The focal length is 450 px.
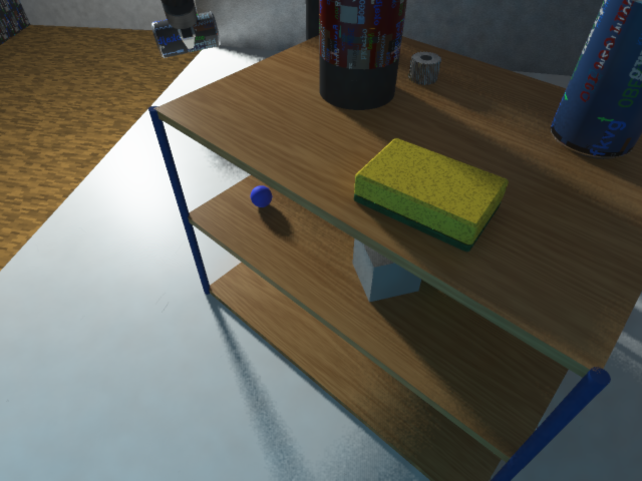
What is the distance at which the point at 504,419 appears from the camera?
0.358 metres

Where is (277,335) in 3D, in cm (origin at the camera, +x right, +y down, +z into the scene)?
(-5.6, 12.2, 57.1)

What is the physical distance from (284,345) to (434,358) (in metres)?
0.223

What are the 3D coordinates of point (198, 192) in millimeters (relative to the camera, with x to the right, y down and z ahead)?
(-216, -84, 782)

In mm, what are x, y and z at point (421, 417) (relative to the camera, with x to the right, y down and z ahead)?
(113, 198, 498)

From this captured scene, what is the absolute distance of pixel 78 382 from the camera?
53.6 centimetres

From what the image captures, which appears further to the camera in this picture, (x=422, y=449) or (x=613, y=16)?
(x=422, y=449)

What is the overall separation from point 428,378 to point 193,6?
29.59 inches

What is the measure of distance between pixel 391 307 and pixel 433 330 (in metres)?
0.045

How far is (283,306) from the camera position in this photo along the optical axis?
60.3 centimetres

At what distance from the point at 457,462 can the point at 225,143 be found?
39.6 cm

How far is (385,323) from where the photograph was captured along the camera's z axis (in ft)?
1.381

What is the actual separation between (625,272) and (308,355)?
0.361 metres

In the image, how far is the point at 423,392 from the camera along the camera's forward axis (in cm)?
37.4

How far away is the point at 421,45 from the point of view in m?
0.527

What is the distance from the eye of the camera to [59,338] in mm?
578

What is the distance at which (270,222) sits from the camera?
0.516 meters

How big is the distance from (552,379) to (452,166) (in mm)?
210

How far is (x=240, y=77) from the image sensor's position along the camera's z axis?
0.470 meters
